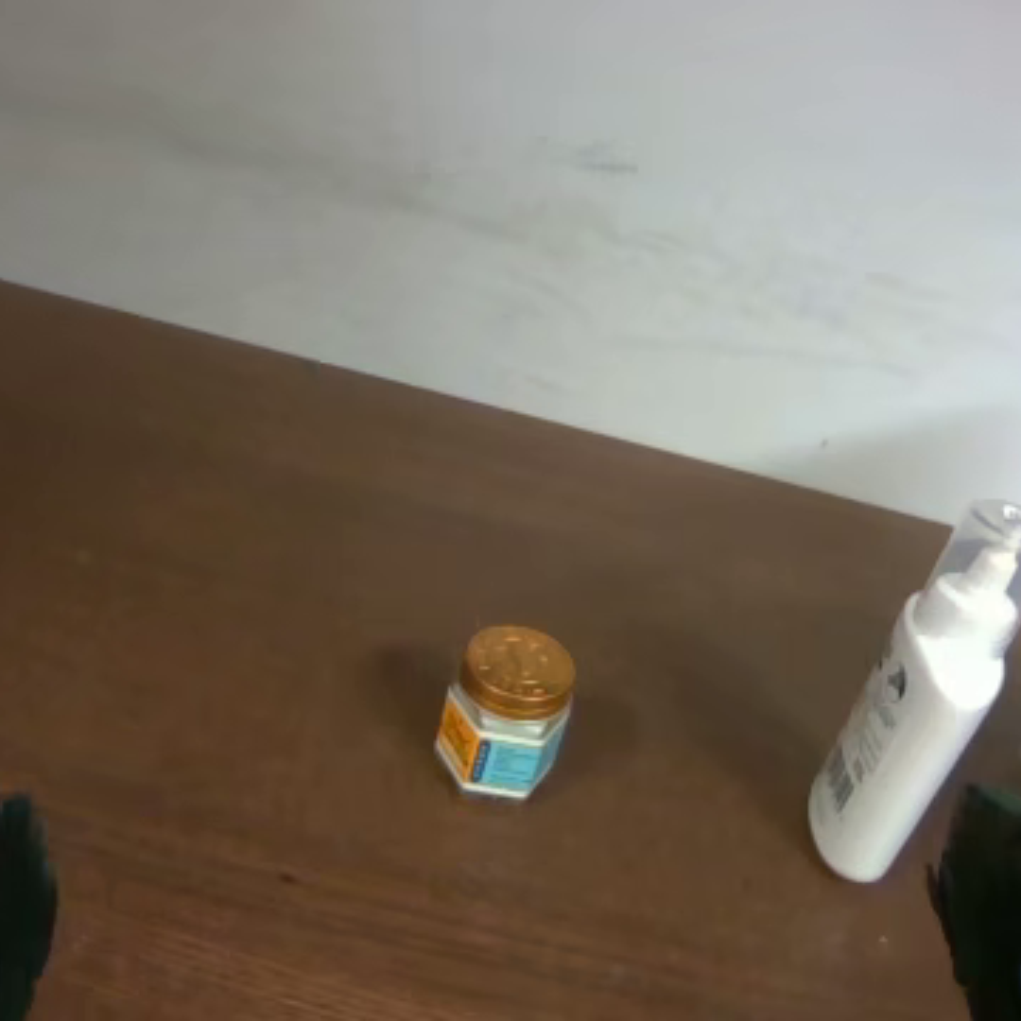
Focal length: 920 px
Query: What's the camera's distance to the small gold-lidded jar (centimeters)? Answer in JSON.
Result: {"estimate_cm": 31.1}
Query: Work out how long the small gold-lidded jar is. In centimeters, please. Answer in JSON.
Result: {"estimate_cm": 5.9}
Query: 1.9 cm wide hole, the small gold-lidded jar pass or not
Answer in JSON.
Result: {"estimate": false}
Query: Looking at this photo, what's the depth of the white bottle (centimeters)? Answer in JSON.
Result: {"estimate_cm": 29.0}
